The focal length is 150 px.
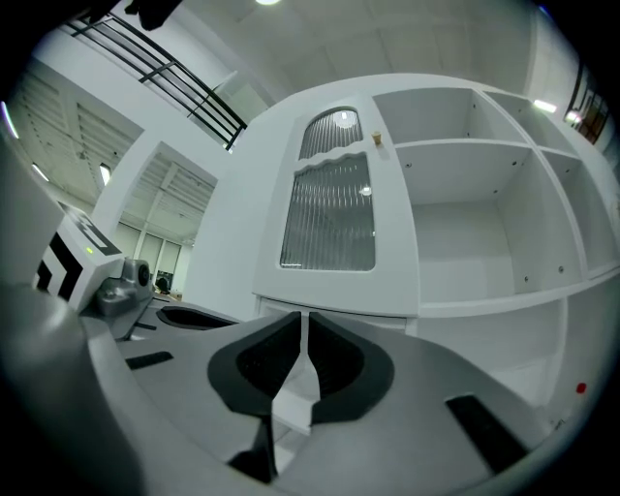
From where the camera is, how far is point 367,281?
0.634 feet

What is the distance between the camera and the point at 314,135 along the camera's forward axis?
38.2cm

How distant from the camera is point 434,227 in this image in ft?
1.253

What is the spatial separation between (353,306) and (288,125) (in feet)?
4.813

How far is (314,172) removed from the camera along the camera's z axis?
0.326 meters

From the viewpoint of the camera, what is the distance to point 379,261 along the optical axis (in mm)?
194

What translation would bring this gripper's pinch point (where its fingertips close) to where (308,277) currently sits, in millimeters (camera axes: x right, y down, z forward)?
(5, 4, 133)

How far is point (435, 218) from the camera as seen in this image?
0.386m

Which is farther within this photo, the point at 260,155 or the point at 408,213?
the point at 260,155

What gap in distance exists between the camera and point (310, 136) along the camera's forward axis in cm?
39.0

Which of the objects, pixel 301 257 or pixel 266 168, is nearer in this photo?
pixel 301 257

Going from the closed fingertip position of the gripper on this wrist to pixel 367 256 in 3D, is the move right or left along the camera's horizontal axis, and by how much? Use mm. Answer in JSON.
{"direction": "right", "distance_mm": 94}

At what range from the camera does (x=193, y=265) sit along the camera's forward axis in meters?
1.078

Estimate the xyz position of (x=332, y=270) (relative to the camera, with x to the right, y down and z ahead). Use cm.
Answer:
(3.7, 4.4, 23.2)

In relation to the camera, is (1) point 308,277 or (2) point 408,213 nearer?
(2) point 408,213

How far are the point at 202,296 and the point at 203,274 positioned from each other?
0.164 meters

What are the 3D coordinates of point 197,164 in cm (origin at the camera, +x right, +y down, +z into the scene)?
(-119.9, -84.3, 122.0)

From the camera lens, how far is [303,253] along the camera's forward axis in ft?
0.890

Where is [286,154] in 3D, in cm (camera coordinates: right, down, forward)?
(-7.1, -26.8, 40.0)

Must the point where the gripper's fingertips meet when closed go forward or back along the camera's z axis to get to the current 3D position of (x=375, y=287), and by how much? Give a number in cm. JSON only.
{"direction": "forward", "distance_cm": 7.9}

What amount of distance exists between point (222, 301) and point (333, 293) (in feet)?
2.548

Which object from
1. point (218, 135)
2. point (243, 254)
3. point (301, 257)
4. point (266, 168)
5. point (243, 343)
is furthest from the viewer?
point (218, 135)

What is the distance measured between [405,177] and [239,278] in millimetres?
802

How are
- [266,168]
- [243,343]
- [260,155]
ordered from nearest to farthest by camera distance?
[243,343] → [266,168] → [260,155]

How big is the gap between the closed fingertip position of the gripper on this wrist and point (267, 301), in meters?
0.199

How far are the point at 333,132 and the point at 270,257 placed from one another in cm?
36.5

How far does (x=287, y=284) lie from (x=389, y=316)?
17.2 cm
